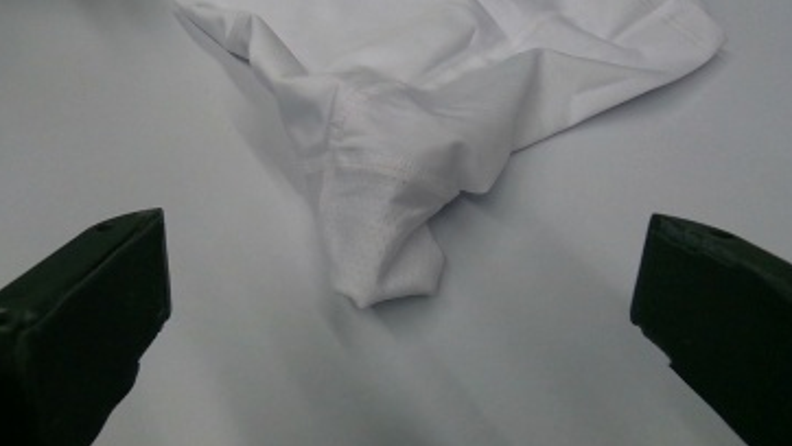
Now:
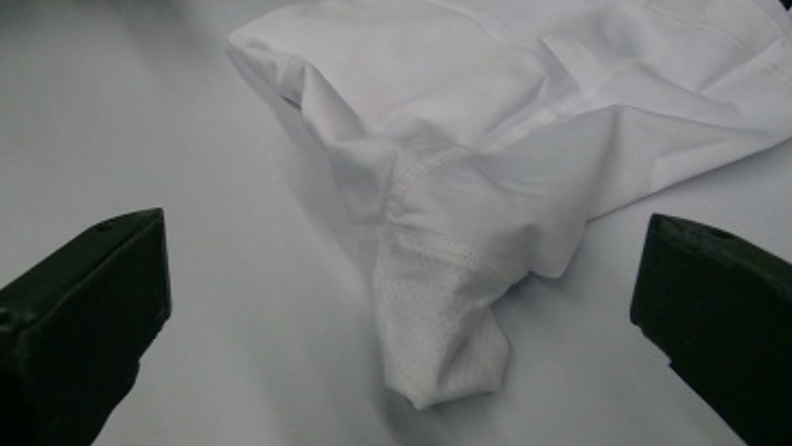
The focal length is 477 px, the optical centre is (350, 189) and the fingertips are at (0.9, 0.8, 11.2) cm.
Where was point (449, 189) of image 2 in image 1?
[386, 113]
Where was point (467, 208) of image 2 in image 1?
[401, 128]
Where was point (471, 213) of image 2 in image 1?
[405, 132]
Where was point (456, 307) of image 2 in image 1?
[393, 214]
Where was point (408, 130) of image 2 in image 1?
[349, 69]
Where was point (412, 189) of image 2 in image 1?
[352, 114]
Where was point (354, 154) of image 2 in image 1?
[299, 89]
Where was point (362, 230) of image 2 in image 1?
[308, 163]
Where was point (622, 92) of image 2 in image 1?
[544, 40]
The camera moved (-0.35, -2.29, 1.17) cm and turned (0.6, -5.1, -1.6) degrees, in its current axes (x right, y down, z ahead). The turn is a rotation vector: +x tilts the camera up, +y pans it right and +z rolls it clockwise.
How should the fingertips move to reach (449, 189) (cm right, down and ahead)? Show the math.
Match in image 1: (386, 113)
Lens distortion: small
Corrected for the turn = (386, 113) rotated by (-0.6, 5.1, 1.6) degrees = (431, 119)
Parallax in y = 119 − 189 = -70 px
Pixels from centre = 119 − 189 = -70 px
Depth = (focal length × move down − pixels from centre × move ahead) ÷ parallax = (477 × (-2.29) − (-70) × 1.17) ÷ (-70) = (-1092.33 − (-81.9)) ÷ (-70) = -1010.43 ÷ (-70) = 14.4 cm
Right of the camera = (x − centre x) × depth ÷ focal length = (449 − 350) × 14.4 ÷ 477 = 3.0 cm
Down from the camera = (y − centre y) × depth ÷ focal length = (189 − 189) × 14.4 ÷ 477 = 0.0 cm
From the fingertips = (right, down, depth) − fingertips = (3.0, 0.0, 14.4) − (0.9, 0.8, 11.2) = (2.1, -0.8, 3.2) cm
Between the fingers? no
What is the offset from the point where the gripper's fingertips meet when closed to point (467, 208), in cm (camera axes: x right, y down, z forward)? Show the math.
Match in image 1: (401, 128)
Lens distortion: small
Corrected for the turn = (401, 128) rotated by (-0.6, 5.1, 1.6) degrees = (446, 134)
Parallax in y = 134 − 208 = -74 px
Pixels from centre = 134 − 189 = -55 px
Depth = (focal length × move down − pixels from centre × move ahead) ÷ parallax = (477 × (-2.29) − (-55) × 1.17) ÷ (-74) = (-1092.33 − (-64.35)) ÷ (-74) = -1027.98 ÷ (-74) = 13.9 cm
Right of the camera = (x − centre x) × depth ÷ focal length = (467 − 350) × 13.9 ÷ 477 = 3.4 cm
Down from the camera = (y − centre y) × depth ÷ focal length = (208 − 189) × 13.9 ÷ 477 = 0.6 cm
From the fingertips = (right, down, depth) − fingertips = (3.4, 0.6, 13.9) − (0.9, 0.8, 11.2) = (2.5, -0.2, 2.7) cm
Between the fingers? no
